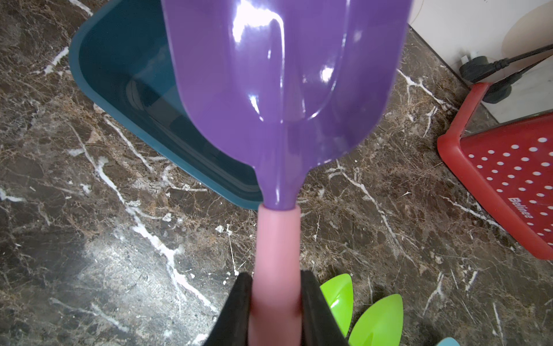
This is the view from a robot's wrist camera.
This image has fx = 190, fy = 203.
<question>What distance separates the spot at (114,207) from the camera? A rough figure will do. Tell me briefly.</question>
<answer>The spot at (114,207) sits about 9 inches away.</answer>
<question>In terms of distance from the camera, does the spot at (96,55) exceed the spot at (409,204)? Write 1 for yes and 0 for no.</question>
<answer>0</answer>
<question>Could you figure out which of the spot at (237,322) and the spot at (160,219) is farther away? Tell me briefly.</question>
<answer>Probably the spot at (160,219).</answer>
